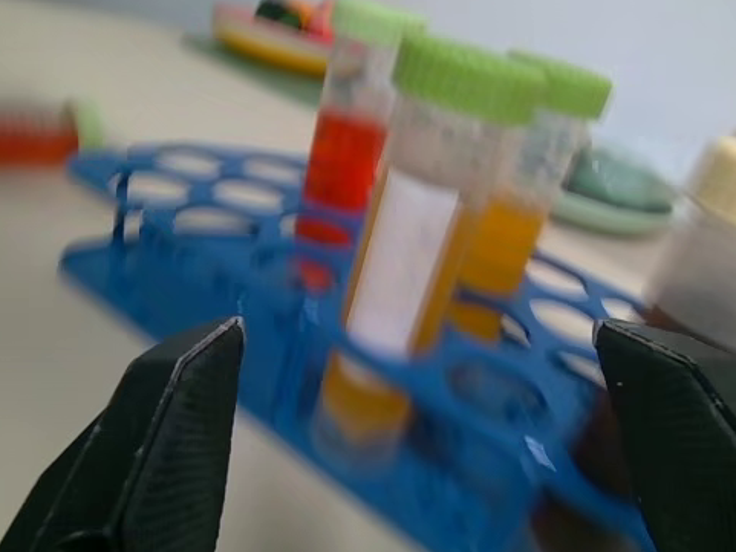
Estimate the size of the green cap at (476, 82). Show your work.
Real size ≈ 3.6 cm
Edges: (396, 58), (541, 102)
Size in pixels = √((541 − 396)² + (102 − 58)²) = 152 px
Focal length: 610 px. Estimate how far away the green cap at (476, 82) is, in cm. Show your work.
Distance from the camera = focal length × real size / size in pixels = 610 × 3.6 / 152 = 14.4 cm
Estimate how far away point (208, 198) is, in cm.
22.7
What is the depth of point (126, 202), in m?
0.209
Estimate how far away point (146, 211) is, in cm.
20.2
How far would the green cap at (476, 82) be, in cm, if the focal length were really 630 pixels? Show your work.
Distance from the camera = focal length × real size / size in pixels = 630 × 3.6 / 152 = 14.9 cm
